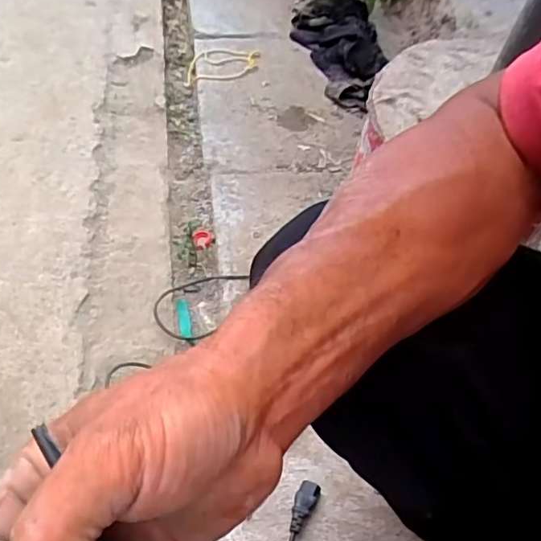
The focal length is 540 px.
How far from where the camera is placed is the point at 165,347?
84.0 cm

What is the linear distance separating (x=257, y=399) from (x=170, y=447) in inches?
1.78

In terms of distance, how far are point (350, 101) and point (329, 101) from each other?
0.051 meters

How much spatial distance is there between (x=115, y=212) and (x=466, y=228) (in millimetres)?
851

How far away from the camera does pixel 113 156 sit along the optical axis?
3.752ft

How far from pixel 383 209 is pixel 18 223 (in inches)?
33.95

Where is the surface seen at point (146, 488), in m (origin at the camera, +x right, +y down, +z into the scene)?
(-0.038, 0.066, 0.154)

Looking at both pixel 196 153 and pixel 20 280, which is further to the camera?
pixel 196 153

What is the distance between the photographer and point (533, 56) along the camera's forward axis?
1.002ft

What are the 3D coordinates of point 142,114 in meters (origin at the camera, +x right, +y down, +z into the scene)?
(-0.297, -0.349, 1.279)

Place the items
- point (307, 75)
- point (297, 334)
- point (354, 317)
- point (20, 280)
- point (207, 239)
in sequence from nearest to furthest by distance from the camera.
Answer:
point (297, 334) < point (354, 317) < point (20, 280) < point (207, 239) < point (307, 75)

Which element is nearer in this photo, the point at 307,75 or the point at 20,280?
the point at 20,280

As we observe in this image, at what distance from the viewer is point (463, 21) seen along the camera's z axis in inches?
55.70

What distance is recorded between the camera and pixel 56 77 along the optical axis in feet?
4.331

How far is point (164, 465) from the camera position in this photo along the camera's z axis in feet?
0.515

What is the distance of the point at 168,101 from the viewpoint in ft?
4.405

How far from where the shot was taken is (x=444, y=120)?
0.323 m

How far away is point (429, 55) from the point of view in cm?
79.2

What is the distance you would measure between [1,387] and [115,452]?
26.90 inches

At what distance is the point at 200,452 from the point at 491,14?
1.436 metres

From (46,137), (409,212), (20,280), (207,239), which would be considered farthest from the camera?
(46,137)

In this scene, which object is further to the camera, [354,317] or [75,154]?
[75,154]

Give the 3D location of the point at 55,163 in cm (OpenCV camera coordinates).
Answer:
(-43.7, -21.3, 109.3)
